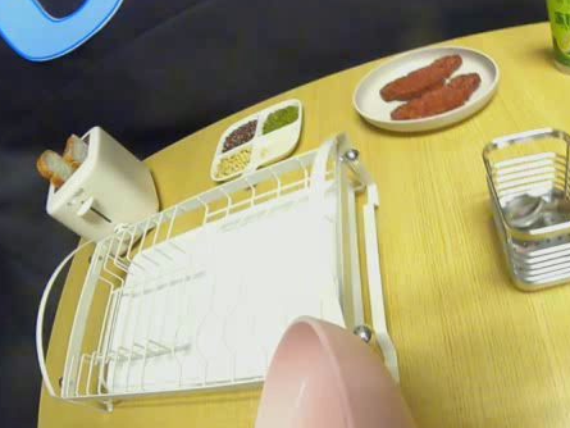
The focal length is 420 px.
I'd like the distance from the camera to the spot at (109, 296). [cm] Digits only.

60.0

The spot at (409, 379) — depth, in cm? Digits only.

29.1

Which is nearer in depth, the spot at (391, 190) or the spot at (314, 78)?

spot at (391, 190)

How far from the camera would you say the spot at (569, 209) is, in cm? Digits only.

23.3

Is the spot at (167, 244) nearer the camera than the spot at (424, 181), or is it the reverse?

spot at (424, 181)

